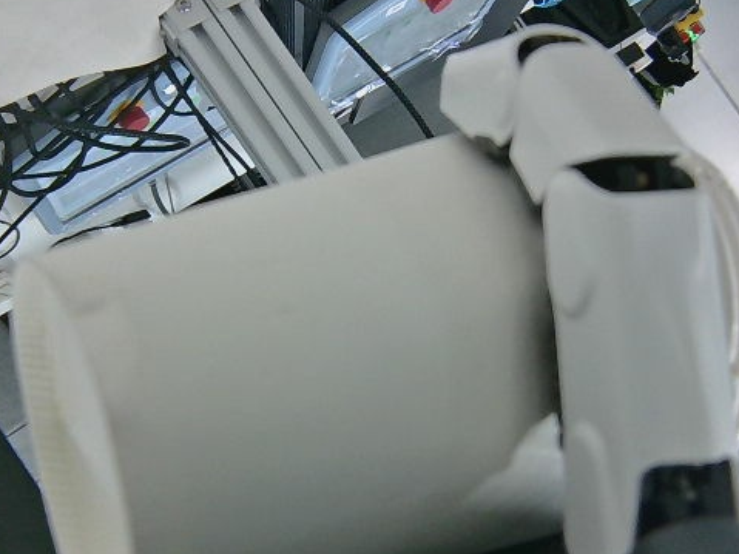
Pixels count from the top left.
Estimate depth: the spot at pixel [414, 281]. Give it in cm. Format: JSON
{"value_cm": 10.9}
How far from the camera would you say the spot at pixel [496, 340] is? Give it in cm. Format: JSON
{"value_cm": 10.8}
Depth of the spot at pixel [363, 408] from the viewer? Give it in cm. Format: JSON
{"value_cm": 10.4}
is the spot at pixel [449, 224] closer than 14 cm to the camera
Format: JSON
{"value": true}
how far apart the spot at pixel [414, 281] and the spot at pixel [449, 224]
Give it in cm. Format: JSON
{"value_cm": 1.2}
I need to know: is the spot at pixel [172, 11] over 30 cm from the camera? Format: JSON
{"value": true}
